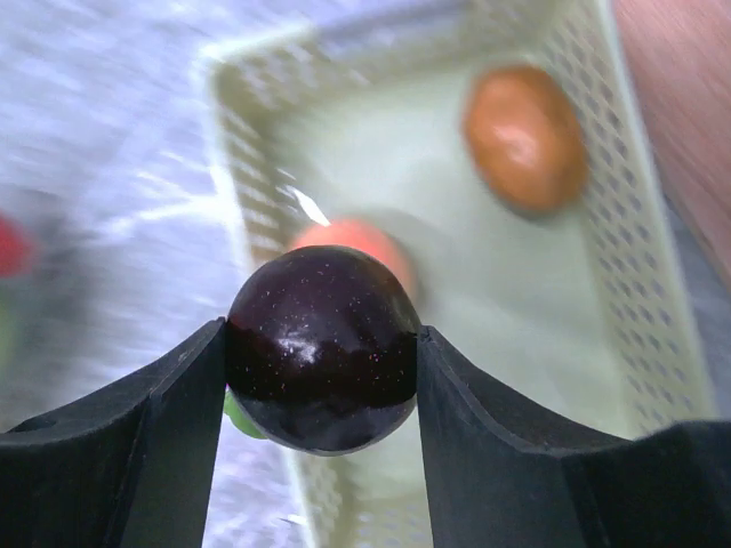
I'd like to know the distance between point <303, 516> and the dark purple round food near <323, 344>. Use a full sentence.
Answer: Taking depth into account, point <303, 516> and the dark purple round food near <323, 344> are 16.2 centimeters apart.
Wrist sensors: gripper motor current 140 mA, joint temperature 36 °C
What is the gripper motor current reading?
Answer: 140 mA
Quick one: point <135, 414> nearer the lens than the dark purple round food near <323, 344>? Reply YES or NO.
Answer: YES
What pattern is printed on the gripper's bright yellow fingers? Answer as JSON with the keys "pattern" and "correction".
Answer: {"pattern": null, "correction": "The gripper's fingers are black, not bright yellow, and no printed pattern is visible on them."}
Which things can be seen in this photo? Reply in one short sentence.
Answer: A shiny dark purple round object held by two black gripper fingers, a pale basket with a brown oval item and an orange-red round item, and a grey-white surface are in view.
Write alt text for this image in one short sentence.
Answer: A black gripper holds a glossy dark purple item above a pale perforated basket.
Roughly how far is point <206, 308> from point <284, 248> in the actual scene? Use a full sentence.
Answer: Going straight from point <206, 308> to point <284, 248> covers 7.2 centimeters.
